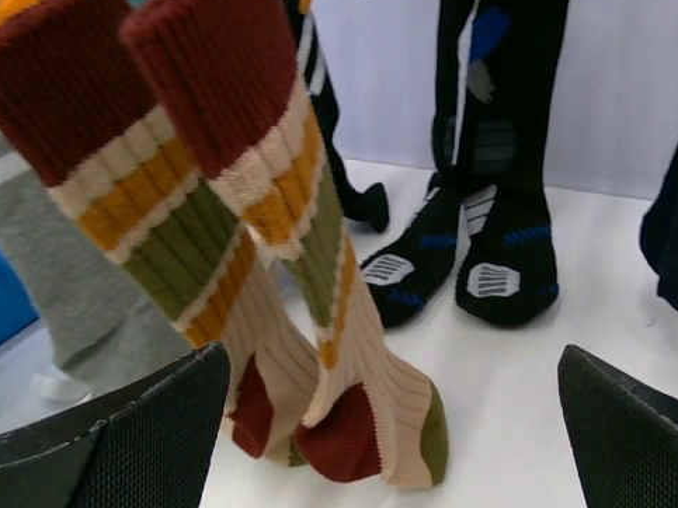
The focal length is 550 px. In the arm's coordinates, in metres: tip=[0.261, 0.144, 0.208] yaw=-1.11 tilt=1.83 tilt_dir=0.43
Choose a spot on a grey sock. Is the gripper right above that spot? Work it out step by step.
Grey sock: at (111, 337)
Spot straight below the gripper: below the picture
Offset right in the picture ≈ -0.177 m
Offset up in the picture ≈ 0.134 m
Picture right, in the arm's axes = (cos(yaw), sin(yaw)) = (cos(-1.11), sin(-1.11)) = (0.445, -0.896)
Picture up, in the arm's axes = (-sin(yaw), cos(yaw)) = (0.896, 0.445)
Move = offset right · picture right + offset up · picture up = -0.177 · (0.445, -0.896) + 0.134 · (0.896, 0.445) = (0.041, 0.218) m
Target = tip + move = (0.261, 0.144) + (0.041, 0.218) = (0.302, 0.362) m
Length of the move = √(0.041² + 0.218²) = 0.222 m
Lined up (within 0.02 m)? 0.222 ≥ 0.02, so no
